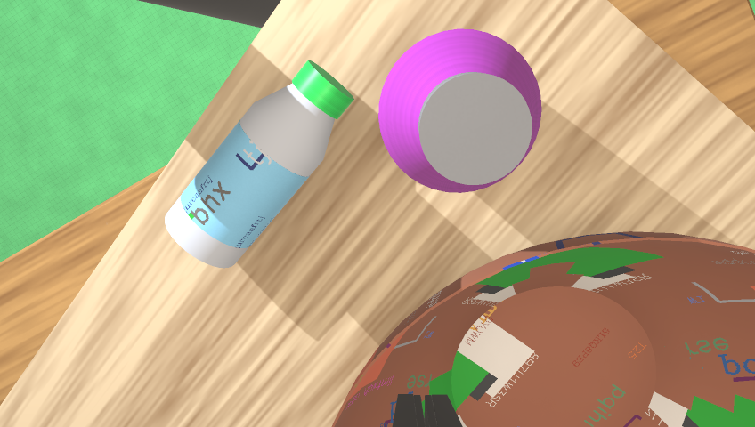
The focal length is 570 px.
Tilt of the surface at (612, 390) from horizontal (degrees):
0
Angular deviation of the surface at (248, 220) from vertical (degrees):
52
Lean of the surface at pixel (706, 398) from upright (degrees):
38
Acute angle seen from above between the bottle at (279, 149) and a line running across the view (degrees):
49
